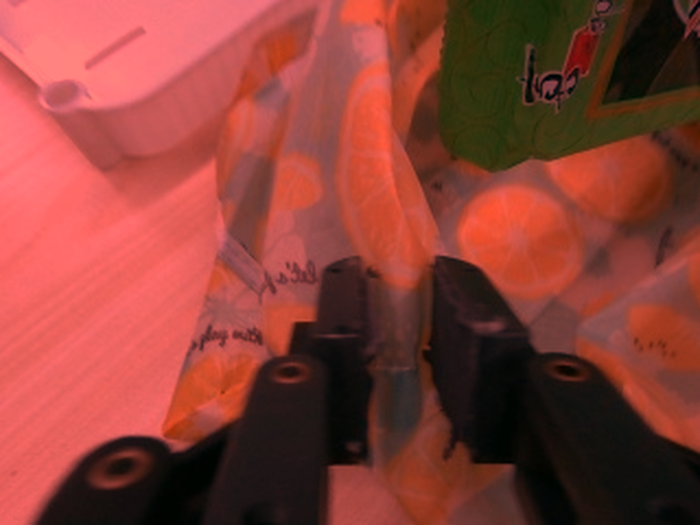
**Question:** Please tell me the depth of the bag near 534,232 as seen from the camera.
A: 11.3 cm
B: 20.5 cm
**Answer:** B

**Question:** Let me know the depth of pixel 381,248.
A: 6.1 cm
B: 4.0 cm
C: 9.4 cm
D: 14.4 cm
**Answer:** C

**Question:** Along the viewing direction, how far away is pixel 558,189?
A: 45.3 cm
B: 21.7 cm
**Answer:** B

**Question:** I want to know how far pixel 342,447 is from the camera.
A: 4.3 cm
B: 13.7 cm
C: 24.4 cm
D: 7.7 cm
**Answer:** D

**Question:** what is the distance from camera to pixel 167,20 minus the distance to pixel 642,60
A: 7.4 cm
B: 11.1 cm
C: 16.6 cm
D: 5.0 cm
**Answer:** B

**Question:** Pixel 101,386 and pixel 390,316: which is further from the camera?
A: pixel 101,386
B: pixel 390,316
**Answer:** A

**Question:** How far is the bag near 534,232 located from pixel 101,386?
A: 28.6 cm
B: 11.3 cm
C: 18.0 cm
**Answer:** C

